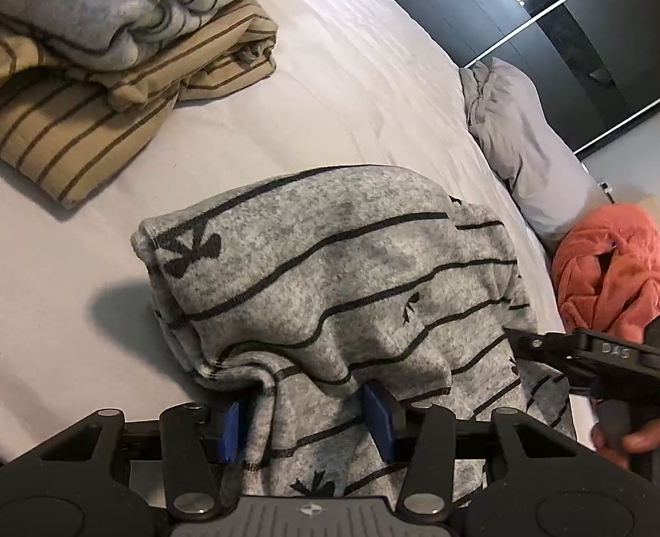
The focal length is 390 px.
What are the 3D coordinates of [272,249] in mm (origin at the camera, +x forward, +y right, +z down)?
(111, -16, -6)

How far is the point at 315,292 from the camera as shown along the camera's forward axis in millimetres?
114

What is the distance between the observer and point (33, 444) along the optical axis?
8.8 centimetres

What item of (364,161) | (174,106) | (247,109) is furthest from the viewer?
(364,161)

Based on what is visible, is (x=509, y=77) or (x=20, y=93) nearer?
(x=20, y=93)

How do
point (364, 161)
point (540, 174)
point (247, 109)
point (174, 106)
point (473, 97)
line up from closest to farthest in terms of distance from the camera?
point (174, 106) < point (247, 109) < point (364, 161) < point (540, 174) < point (473, 97)

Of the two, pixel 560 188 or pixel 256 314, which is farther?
pixel 560 188

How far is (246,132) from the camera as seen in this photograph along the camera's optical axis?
226 millimetres

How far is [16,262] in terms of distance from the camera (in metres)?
0.107

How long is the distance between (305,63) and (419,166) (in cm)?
16.0

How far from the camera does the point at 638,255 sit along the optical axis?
2.159 ft

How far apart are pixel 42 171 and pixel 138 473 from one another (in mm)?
114

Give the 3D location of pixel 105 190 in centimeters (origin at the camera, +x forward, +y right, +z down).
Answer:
(14.5, -9.5, -3.4)

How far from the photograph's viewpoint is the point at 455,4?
6.357 feet

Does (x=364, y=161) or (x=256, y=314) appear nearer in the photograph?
(x=256, y=314)

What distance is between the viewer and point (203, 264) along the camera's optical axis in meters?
0.102

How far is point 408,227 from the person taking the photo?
13.7 cm

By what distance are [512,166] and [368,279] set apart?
731 millimetres

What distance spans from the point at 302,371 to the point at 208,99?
18.0 centimetres

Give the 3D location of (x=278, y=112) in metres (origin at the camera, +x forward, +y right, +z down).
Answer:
(0.260, -0.035, -0.110)

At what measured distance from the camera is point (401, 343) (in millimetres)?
125

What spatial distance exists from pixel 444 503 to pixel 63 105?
17.2 cm

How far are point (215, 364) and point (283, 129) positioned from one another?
0.188 m
